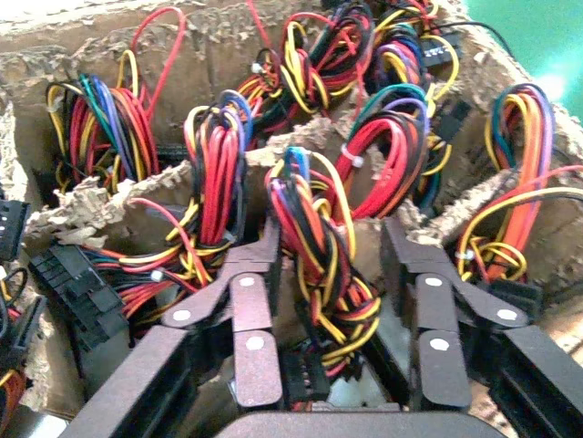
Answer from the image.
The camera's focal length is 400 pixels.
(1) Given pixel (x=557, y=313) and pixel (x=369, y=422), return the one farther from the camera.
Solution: Pixel (x=557, y=313)
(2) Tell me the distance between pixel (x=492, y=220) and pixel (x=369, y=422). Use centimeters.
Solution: 17.9 cm
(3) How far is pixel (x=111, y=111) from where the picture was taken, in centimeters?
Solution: 20.5 cm
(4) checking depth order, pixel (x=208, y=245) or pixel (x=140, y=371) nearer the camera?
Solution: Pixel (x=140, y=371)
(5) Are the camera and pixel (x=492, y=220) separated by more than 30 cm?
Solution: No
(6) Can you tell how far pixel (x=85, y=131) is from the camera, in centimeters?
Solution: 23.7 cm
